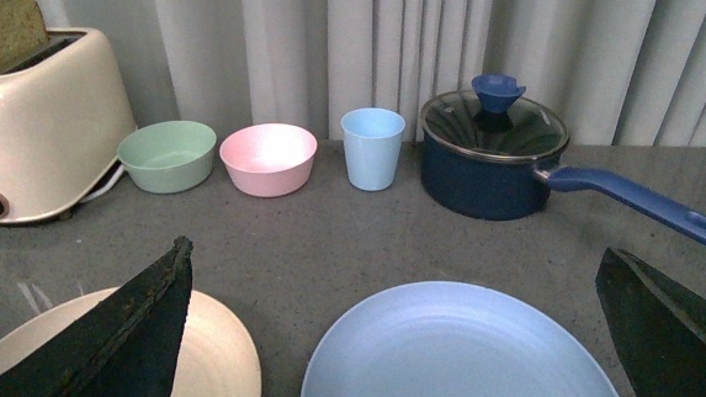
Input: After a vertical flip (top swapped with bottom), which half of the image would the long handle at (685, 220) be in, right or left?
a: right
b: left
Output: a
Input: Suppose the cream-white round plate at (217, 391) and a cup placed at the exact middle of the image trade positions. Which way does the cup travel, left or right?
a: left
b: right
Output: a
